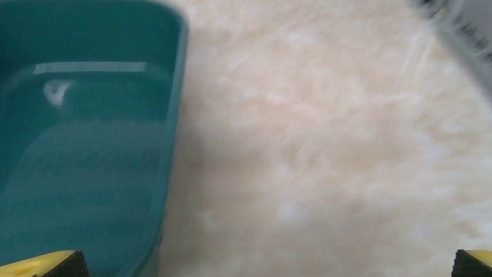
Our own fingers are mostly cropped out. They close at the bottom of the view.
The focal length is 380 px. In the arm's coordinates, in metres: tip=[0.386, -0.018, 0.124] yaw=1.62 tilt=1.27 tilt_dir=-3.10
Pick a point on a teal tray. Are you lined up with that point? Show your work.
Teal tray: at (68, 152)
Where the gripper would land if it went straight down: below the picture
Gap right in the picture ≈ -0.137 m
Gap up in the picture ≈ 0.134 m
Picture right, in the arm's axes = (cos(yaw), sin(yaw)) = (cos(1.62), sin(1.62)) = (-0.049, 0.999)
Picture up, in the arm's axes = (-sin(yaw), cos(yaw)) = (-0.999, -0.049)
Move = gap right · picture right + gap up · picture up = -0.137 · (-0.049, 0.999) + 0.134 · (-0.999, -0.049) = (-0.127, -0.143) m
Goal = tip + move = (0.386, -0.018) + (-0.127, -0.143) = (0.259, -0.161) m
Distance to move = √((-0.127)² + (-0.143)²) = 0.191 m
Lined up (within 0.02 m)? 0.191 ≥ 0.02, so no
